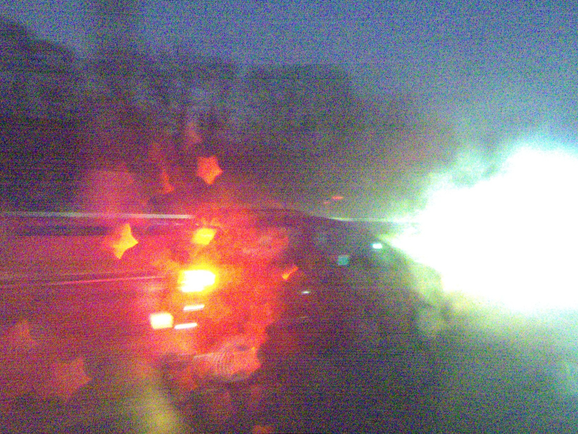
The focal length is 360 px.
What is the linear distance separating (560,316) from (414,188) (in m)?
51.8

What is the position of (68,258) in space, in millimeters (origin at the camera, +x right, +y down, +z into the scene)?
(-1570, 282, 2568)

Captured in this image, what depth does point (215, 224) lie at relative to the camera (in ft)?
10.3

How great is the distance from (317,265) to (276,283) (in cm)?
57

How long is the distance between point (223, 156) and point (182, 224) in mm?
43456

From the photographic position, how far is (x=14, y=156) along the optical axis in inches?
1332

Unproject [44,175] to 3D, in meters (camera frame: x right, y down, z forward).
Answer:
(-22.57, -3.64, 33.44)

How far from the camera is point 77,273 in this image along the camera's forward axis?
2605 mm

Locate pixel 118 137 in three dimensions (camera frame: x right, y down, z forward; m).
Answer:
(-4.77, -2.12, 10.10)

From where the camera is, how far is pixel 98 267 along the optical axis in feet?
8.64

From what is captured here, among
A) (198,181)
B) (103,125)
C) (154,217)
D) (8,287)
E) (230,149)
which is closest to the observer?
(154,217)

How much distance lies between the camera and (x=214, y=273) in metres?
3.12

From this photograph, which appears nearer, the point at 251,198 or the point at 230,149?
the point at 251,198

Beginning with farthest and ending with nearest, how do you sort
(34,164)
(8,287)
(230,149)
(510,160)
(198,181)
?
(510,160), (230,149), (198,181), (34,164), (8,287)

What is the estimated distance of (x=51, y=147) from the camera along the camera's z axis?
3712cm

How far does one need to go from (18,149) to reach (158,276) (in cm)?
3821

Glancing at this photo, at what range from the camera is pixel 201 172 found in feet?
140

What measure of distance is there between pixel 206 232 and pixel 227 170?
42816mm

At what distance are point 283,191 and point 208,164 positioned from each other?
9593 mm

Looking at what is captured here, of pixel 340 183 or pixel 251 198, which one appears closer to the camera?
pixel 251 198

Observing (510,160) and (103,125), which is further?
(510,160)

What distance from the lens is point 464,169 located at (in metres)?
68.4

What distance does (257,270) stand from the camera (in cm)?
316
